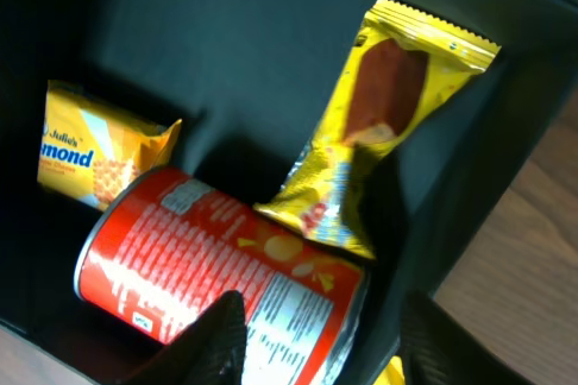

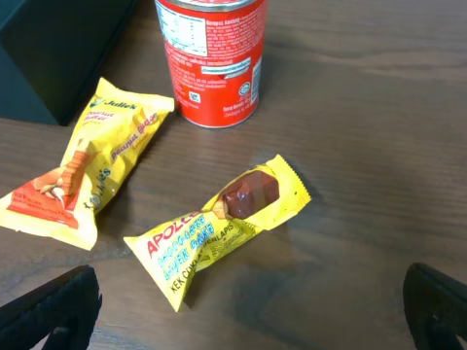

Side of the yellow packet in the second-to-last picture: right.
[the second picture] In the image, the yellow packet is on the left.
